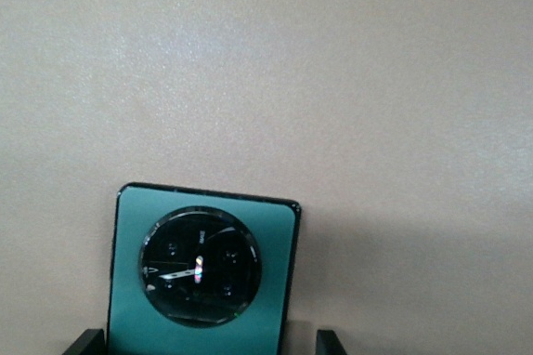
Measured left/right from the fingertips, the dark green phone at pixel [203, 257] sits 0.2 centimeters left.
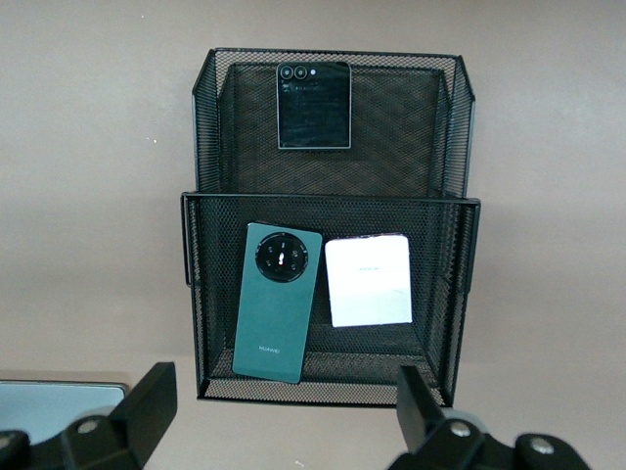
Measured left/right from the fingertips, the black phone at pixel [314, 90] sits 1.2 centimeters right.
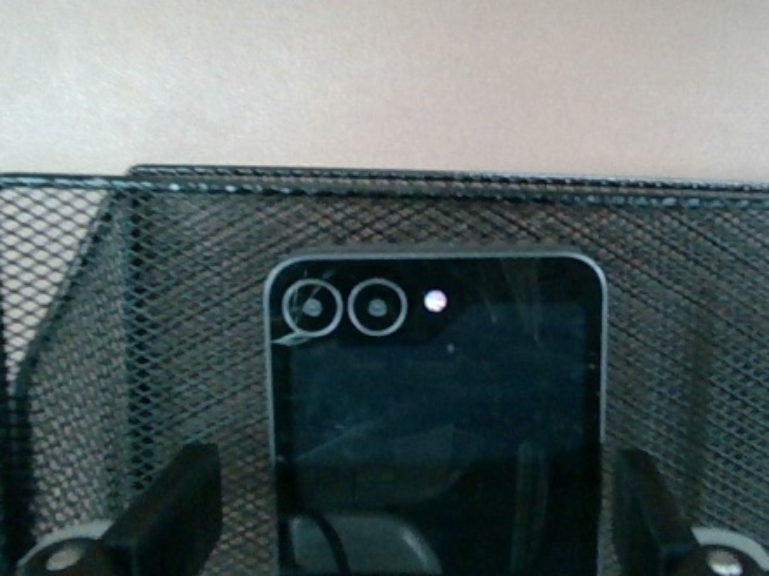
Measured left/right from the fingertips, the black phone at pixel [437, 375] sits 0.4 centimeters right.
